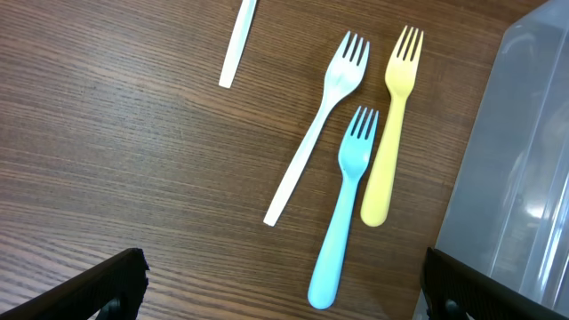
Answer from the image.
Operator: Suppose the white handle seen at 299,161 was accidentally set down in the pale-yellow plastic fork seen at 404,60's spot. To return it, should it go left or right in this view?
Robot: Left
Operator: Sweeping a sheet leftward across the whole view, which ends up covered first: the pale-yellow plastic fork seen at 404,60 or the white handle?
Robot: The pale-yellow plastic fork
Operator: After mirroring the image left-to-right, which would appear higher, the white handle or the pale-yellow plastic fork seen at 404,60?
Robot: The pale-yellow plastic fork
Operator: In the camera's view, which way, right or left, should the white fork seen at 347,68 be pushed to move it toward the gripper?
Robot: Left
